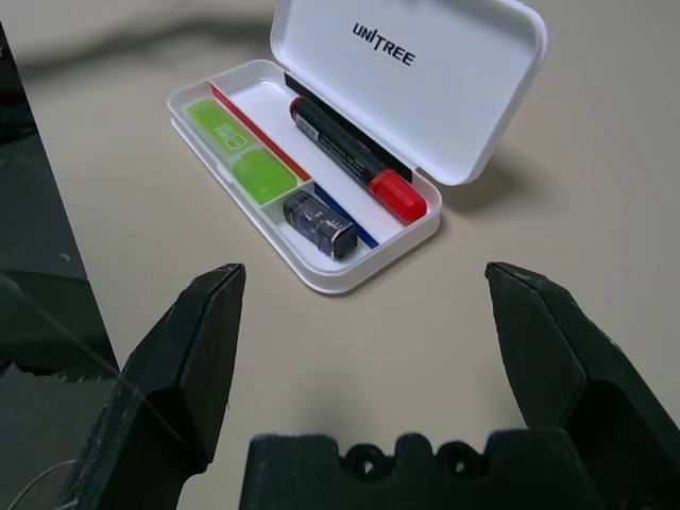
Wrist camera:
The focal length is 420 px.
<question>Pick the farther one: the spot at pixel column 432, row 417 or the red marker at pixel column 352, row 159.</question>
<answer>the red marker at pixel column 352, row 159</answer>
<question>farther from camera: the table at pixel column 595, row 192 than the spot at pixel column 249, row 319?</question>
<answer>yes</answer>
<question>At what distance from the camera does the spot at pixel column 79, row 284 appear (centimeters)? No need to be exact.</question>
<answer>44 cm</answer>
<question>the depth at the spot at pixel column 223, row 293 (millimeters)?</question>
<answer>100 mm</answer>
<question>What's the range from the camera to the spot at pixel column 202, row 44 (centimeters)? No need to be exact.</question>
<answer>36 cm</answer>
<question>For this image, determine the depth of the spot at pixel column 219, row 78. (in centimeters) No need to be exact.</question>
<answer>30 cm</answer>
